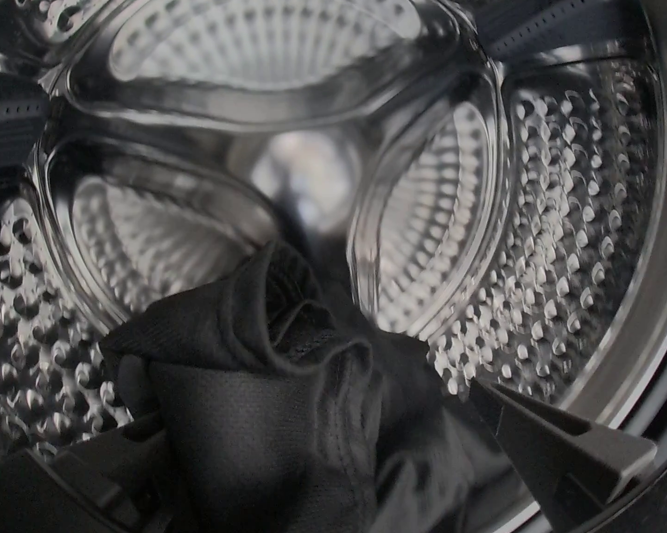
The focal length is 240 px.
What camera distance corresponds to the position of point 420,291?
0.339 metres

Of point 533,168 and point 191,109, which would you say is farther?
point 533,168

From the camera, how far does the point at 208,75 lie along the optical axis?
0.138m

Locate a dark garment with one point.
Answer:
(278, 454)

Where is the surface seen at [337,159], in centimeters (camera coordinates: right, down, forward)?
(0.2, -7.8, 16.6)

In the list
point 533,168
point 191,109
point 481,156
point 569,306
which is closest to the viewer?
point 191,109

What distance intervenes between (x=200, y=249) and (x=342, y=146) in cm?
14.5

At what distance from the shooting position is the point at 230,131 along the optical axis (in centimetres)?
14.5

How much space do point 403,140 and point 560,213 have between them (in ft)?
0.614

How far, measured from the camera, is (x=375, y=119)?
0.544 feet

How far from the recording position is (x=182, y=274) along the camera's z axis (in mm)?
205

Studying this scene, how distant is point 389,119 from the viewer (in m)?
0.170

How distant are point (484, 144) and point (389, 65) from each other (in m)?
0.175

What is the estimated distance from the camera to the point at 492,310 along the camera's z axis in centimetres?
25.4

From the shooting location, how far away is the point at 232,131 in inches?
5.71

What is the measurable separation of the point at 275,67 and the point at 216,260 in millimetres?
164

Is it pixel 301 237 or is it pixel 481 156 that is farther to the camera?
pixel 481 156

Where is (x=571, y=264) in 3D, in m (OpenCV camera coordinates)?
(0.238, -0.001, 0.175)
